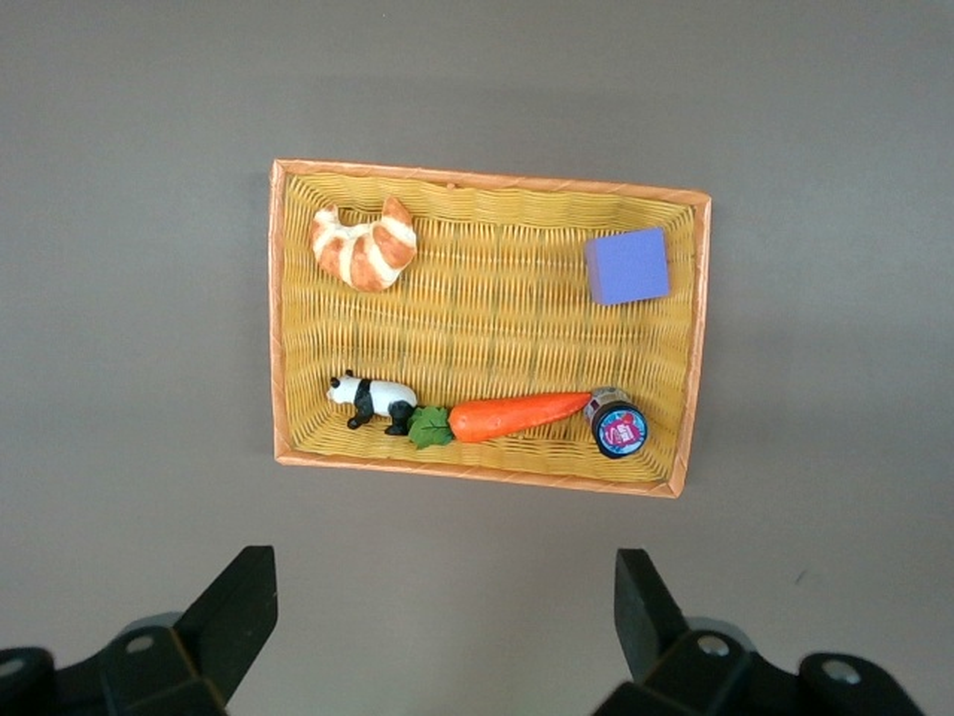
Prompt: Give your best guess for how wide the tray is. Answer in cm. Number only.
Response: 27.9

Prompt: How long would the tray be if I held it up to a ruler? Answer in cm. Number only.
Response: 39.7

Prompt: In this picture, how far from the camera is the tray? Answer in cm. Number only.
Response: 53.7

